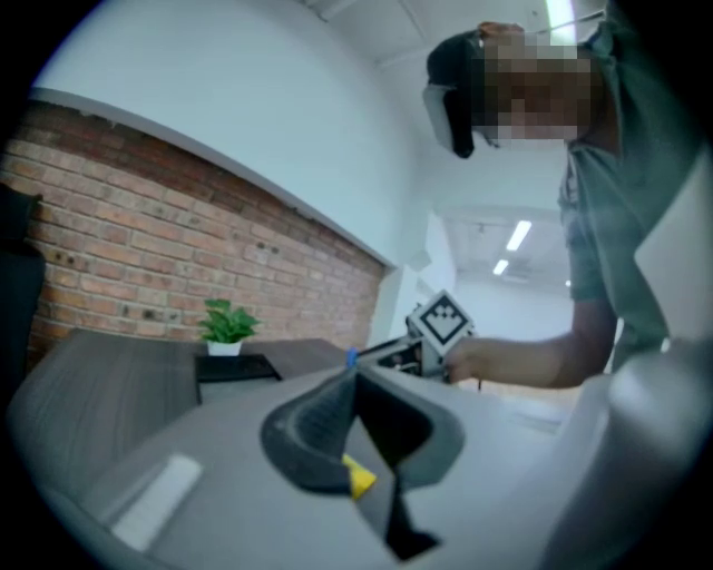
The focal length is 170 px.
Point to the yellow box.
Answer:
(359, 479)

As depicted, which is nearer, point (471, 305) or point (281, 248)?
point (281, 248)

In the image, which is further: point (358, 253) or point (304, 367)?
point (358, 253)

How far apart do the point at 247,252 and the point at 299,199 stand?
0.297 metres

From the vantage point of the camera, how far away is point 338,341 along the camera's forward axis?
113.2 centimetres

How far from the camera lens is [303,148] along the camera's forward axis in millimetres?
568

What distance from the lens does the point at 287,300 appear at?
2.582ft

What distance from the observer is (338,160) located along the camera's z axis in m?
0.727

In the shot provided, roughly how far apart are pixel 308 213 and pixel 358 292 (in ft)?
2.234

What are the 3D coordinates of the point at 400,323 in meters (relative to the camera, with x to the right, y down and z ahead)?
(0.406, 0.349, 1.487)

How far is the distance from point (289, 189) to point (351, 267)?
0.661m

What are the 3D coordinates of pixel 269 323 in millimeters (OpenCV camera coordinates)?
(-403, 177, 717)

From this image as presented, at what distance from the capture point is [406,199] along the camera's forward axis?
1.408 meters

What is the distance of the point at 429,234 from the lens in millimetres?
1390

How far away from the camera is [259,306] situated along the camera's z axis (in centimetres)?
67.2

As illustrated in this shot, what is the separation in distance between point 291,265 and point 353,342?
2.657 feet

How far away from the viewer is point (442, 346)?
0.188m

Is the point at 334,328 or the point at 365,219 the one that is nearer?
the point at 365,219
